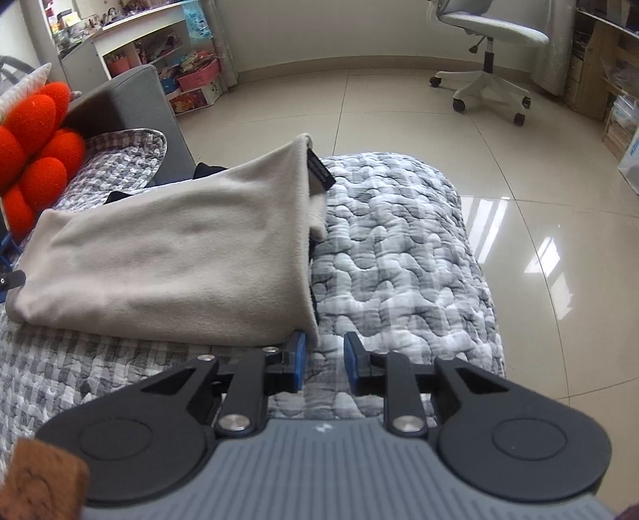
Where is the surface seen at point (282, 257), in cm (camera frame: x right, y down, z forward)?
(-2.4, -0.5, 17.9)

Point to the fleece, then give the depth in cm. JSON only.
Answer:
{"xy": [172, 256], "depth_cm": 21.5}

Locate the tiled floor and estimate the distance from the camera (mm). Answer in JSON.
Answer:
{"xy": [399, 104], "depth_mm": 1219}

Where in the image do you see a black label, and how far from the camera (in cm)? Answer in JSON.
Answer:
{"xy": [320, 168], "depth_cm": 22.3}

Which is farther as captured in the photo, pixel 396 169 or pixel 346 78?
pixel 346 78

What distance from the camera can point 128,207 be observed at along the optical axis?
0.822 ft

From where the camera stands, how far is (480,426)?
5.0 cm

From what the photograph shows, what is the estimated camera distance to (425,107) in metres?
1.18

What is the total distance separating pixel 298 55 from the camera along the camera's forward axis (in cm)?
159.4

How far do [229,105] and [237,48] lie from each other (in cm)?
51.4

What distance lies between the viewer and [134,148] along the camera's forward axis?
0.53m

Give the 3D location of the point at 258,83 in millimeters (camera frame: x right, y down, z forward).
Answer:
(-420, -1213, 1689)

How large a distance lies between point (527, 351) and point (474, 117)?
1.07 meters

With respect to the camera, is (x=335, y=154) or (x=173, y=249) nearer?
(x=173, y=249)

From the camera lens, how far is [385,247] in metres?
0.21

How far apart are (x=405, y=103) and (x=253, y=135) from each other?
28.68 inches

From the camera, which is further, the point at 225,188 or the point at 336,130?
the point at 336,130

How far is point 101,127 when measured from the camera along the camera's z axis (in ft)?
1.65

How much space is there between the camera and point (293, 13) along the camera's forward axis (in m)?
1.35

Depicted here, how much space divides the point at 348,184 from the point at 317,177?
0.05 meters
